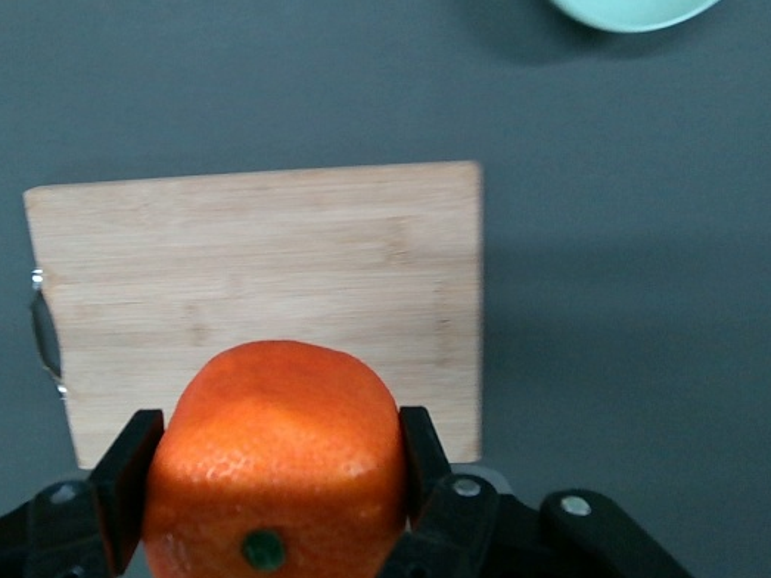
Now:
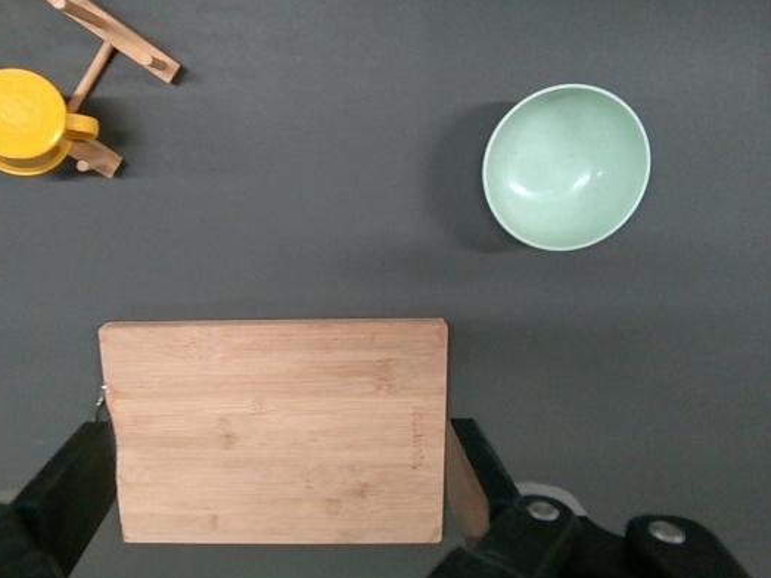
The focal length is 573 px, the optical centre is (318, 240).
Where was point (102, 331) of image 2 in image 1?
[28, 194]
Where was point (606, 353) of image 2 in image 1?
[698, 200]
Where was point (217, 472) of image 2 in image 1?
[187, 377]
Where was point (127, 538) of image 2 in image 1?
[82, 464]
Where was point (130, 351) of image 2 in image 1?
[65, 220]
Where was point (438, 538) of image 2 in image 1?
[472, 457]
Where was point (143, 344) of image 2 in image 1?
[81, 210]
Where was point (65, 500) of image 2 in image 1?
on the gripper
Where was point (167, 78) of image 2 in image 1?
out of view
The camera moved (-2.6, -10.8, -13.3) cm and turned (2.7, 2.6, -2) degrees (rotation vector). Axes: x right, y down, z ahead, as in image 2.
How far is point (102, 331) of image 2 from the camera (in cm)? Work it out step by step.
In image 1: (28, 194)
Lens distortion: small
Corrected for the turn = (28, 194) rotated by (-2.7, -2.6, 2) degrees = (-3, 210)
Parallax in y = 210 - 331 = -121 px
Pixels from centre = 210 - 240 = -30 px
Depth = (focal length * move down - pixels from centre * move ahead) / parallax = (573 * (-10.8) - (-30) * (-13.3)) / (-121) = (-6188.4 - 399) / (-121) = -6587.4 / (-121) = 54.4 cm
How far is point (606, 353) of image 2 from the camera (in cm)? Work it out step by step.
In image 1: (698, 200)
Lens distortion: small
Corrected for the turn = (698, 200) rotated by (-2.7, -2.6, 2) degrees = (662, 240)
Parallax in y = 240 - 353 = -113 px
Pixels from centre = 240 - 240 = 0 px
Depth = (focal length * move down - pixels from centre * move ahead) / parallax = (573 * (-10.8) - 0 * (-13.3)) / (-113) = (-6188.4 - 0) / (-113) = -6188.4 / (-113) = 54.8 cm
